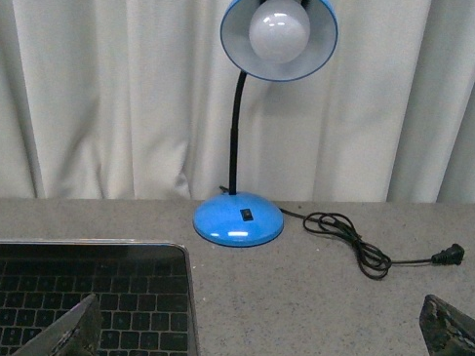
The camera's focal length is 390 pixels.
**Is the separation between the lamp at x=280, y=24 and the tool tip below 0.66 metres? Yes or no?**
yes

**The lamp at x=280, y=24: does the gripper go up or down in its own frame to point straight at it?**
up

